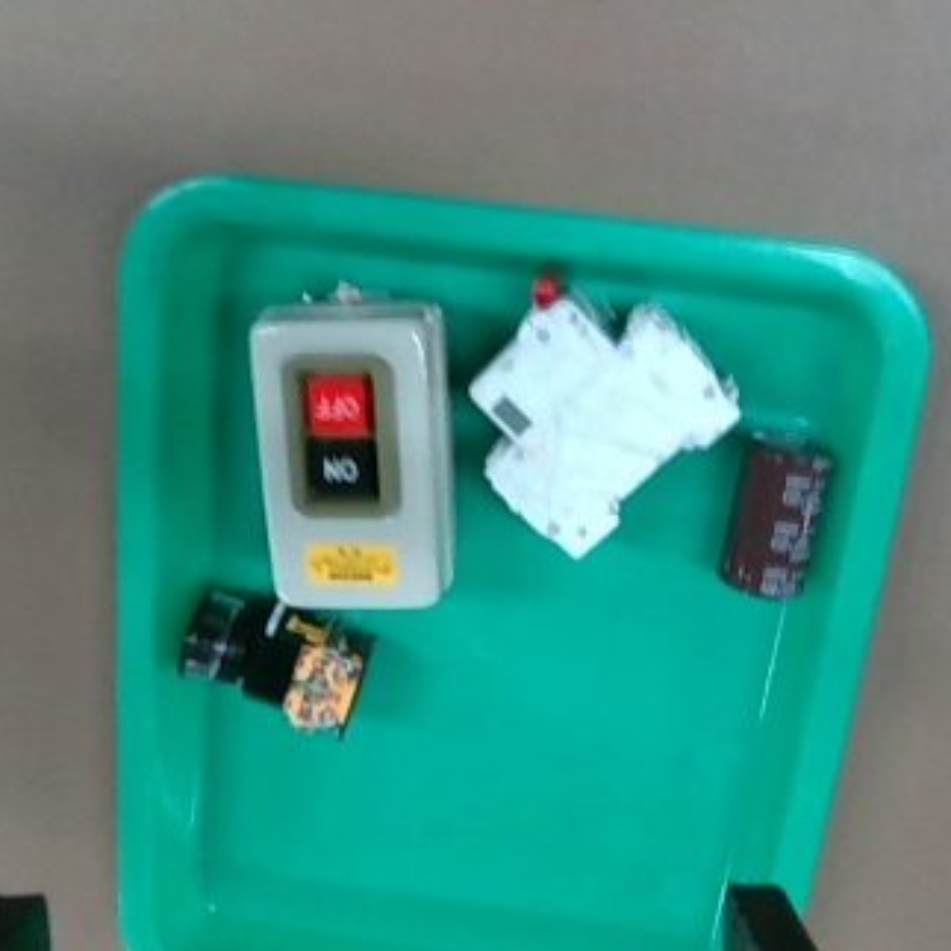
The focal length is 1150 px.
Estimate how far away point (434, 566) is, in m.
0.373
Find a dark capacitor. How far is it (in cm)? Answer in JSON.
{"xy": [778, 519], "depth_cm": 37.6}
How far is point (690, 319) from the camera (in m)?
0.384
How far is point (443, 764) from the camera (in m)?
0.450
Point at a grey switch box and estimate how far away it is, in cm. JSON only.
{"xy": [351, 457], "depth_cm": 35.9}
